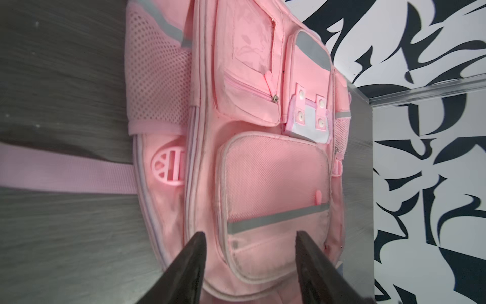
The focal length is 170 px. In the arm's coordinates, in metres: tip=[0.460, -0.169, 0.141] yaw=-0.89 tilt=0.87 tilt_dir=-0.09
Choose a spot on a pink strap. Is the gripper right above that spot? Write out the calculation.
Pink strap: at (66, 171)
Where the gripper would land: (192, 215)
Error right in the picture ~ -0.086 m
Error up in the picture ~ 0.036 m
Picture right, in the arm's axes = (cos(yaw), sin(yaw)) = (cos(-0.89), sin(-0.89)) = (0.629, -0.777)
Picture up, in the arm's axes = (-sin(yaw), cos(yaw)) = (0.777, 0.629)
Move = error right * picture right + error up * picture up = -0.086 * (0.629, -0.777) + 0.036 * (0.777, 0.629) = (-0.026, 0.089) m
Goal = tip + move = (0.460, -0.169) + (-0.026, 0.089) = (0.434, -0.080) m
Length of the move = sqrt((-0.026)**2 + 0.089**2) = 0.093 m
Lined up (within 0.02 m)? 0.093 >= 0.02, so no
